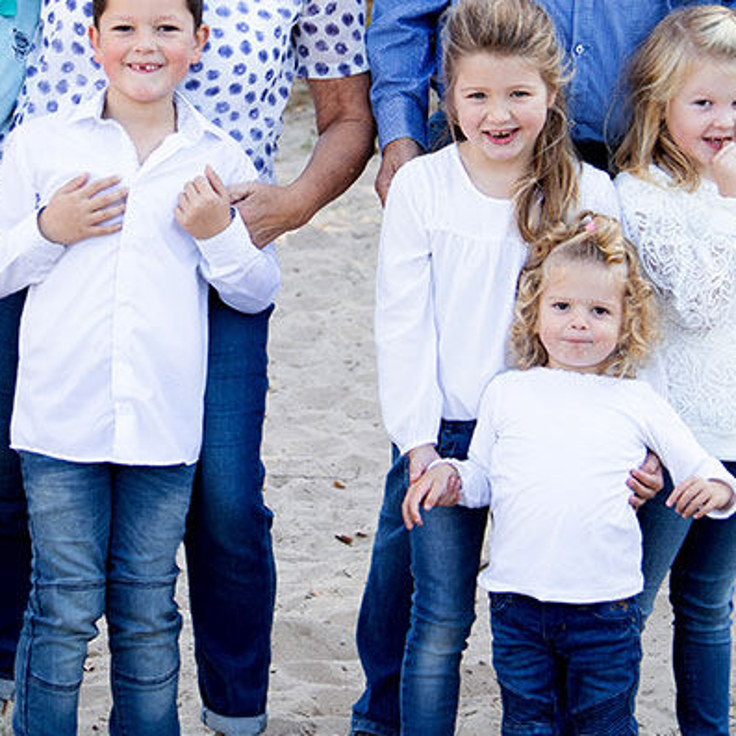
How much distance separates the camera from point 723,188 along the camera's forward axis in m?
3.06

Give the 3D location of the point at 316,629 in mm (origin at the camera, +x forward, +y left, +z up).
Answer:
(4345, 135, -667)

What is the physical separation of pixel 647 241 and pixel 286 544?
7.33 ft

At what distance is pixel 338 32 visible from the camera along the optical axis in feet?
10.4

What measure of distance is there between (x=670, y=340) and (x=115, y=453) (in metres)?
1.01

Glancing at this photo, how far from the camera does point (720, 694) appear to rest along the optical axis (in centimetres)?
340

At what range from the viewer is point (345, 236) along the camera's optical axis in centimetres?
832

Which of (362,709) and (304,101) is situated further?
(304,101)

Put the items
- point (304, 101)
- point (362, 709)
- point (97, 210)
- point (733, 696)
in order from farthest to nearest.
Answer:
point (304, 101), point (733, 696), point (362, 709), point (97, 210)

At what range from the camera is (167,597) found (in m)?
3.06

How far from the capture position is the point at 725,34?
2.96 meters

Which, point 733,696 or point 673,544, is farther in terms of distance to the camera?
point 733,696

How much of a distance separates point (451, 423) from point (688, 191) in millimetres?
595

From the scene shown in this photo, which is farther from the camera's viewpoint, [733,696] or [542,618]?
[733,696]

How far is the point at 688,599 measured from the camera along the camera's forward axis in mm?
3321

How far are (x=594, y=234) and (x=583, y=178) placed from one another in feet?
0.52

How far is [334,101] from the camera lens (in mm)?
3242

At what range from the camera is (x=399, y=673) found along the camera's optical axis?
3.35 meters

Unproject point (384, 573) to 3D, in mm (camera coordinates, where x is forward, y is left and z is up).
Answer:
(3272, -31, -395)

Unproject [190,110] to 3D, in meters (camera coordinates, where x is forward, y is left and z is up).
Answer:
(3.00, 0.32, 0.46)

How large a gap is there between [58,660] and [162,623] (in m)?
0.20

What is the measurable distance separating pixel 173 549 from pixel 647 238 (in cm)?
102

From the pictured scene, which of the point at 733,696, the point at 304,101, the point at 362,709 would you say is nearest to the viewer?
the point at 362,709
